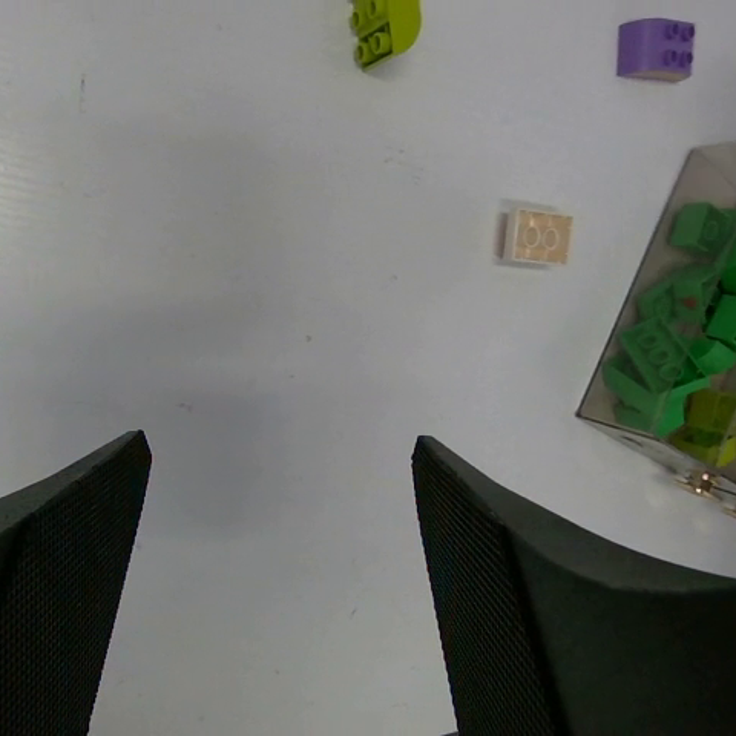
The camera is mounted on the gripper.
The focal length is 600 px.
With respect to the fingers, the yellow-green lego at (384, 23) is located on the right.
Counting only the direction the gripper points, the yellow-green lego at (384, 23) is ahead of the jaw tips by 23.4 cm.
